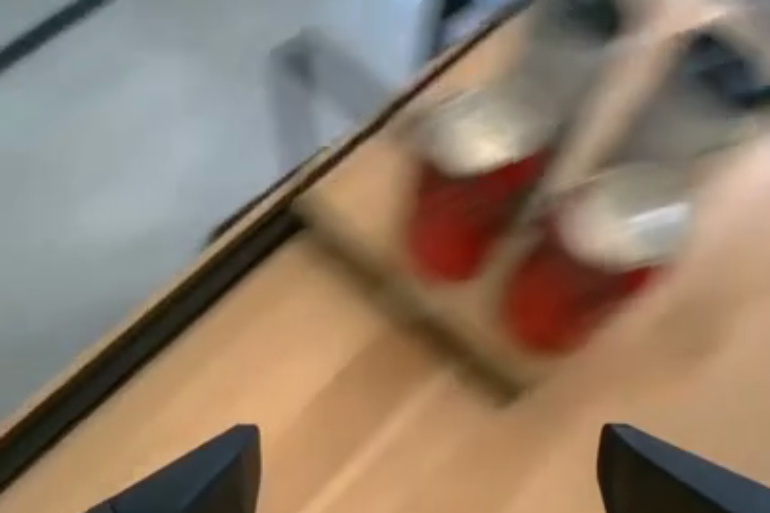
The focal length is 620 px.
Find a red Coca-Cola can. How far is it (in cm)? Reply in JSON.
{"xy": [613, 225], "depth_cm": 28.2}
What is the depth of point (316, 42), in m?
1.601
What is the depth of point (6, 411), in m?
1.198
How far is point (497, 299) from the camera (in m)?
0.396
